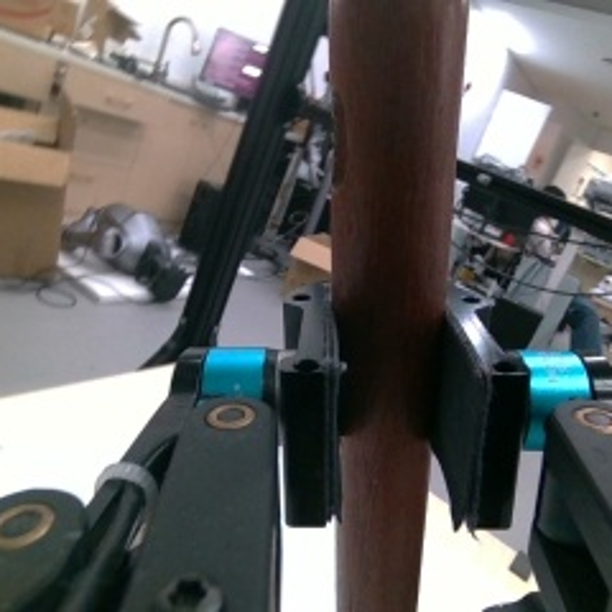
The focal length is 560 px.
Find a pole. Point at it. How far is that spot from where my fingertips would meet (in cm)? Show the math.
Where the fingertips would meet: at (376, 342), depth ≈ 11.4 cm
Pole: at (393, 39), depth ≈ 7.8 cm
Ahead = object depth - fingertip depth = 7.8 - 11.4 = -3.6 cm
Right of the fingertips ≈ 0.0 cm
Down from the fingertips ≈ -4.5 cm
Distance = √(ahead² + right² + down²) = √((-3.6)² + 0.0² + (-4.5)²) = 5.8 cm
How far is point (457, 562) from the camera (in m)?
0.525
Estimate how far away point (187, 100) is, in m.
2.977
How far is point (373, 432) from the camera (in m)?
0.096
